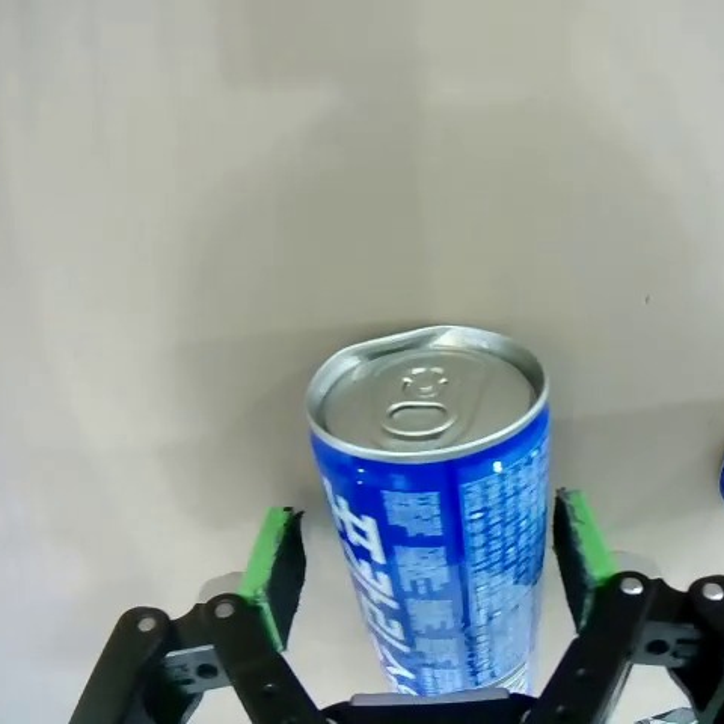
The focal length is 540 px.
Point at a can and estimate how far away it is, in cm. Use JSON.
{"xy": [429, 418], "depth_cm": 10.3}
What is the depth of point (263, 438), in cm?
14.7
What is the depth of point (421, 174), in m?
0.12
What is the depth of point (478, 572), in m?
0.11
